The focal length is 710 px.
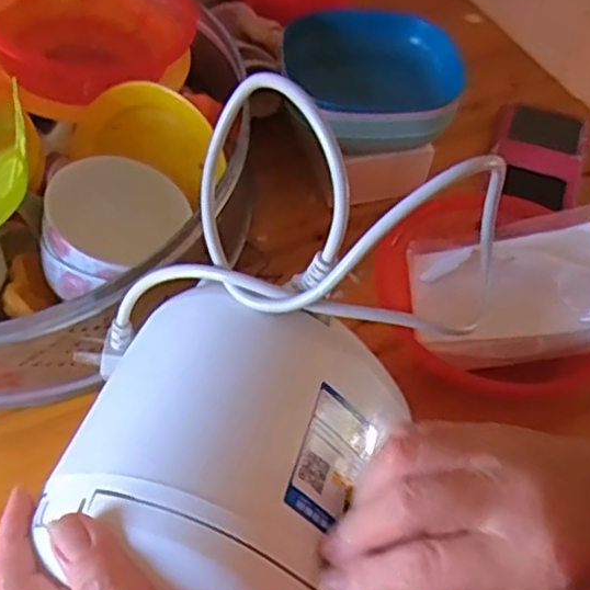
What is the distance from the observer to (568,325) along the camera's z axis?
18.83 inches

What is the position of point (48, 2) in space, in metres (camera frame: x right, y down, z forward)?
(-0.213, -0.252, 0.599)

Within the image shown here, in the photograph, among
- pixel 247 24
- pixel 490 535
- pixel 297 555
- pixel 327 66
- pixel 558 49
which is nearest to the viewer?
pixel 490 535

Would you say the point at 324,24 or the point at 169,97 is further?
the point at 324,24

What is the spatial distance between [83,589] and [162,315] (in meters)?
0.15

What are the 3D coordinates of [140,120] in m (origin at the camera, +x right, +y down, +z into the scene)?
(-0.114, -0.130, 0.520)

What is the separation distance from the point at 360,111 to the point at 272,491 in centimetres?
33.4

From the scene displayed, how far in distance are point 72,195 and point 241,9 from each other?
1.039 feet

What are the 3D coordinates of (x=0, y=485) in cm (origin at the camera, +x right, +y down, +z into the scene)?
(-20.5, 13.2, 49.0)

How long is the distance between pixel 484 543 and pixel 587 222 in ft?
1.04

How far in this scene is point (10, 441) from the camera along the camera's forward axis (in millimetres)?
506

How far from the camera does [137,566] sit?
11.20 inches

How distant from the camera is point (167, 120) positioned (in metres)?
0.51

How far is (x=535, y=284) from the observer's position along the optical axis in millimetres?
481

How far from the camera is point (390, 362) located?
52.7cm

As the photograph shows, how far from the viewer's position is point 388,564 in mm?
285

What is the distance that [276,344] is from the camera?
0.35 meters

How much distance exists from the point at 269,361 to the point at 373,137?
28.3 cm

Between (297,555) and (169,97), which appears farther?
(169,97)

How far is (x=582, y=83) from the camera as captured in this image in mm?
1590

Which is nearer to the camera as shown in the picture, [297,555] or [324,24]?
[297,555]

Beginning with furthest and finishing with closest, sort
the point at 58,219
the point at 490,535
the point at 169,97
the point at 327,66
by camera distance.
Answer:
the point at 327,66 → the point at 169,97 → the point at 58,219 → the point at 490,535

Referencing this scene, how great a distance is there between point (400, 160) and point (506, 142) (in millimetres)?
130
